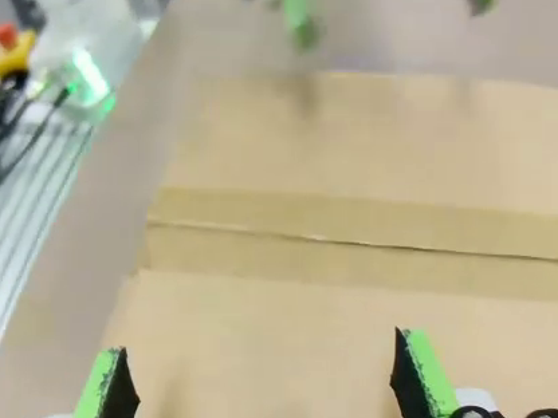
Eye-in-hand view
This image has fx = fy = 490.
> So how far away from us is point (89, 68) in this picture? Tell me briefly.
0.637 m or so.
> how far away is point (23, 63) from the camera in this shot
Tell me briefly.
0.723 m or so.
> Guess how far point (264, 355) is from the lens. Tell me briefly.
It's roughly 0.201 m from the lens.
> Point (325, 141) is how far from the camera? Tell me briefly.
Point (325, 141) sits about 0.267 m away.
> is point (16, 339) more distant from the lens than point (230, 343)
yep
> Could you estimate how far point (207, 150) is from the camera? Tell me briefly.
I'd say 0.273 m.
> Measure point (264, 355) to point (16, 339), straight line. Tell me briefly.
I'd say 0.244 m.
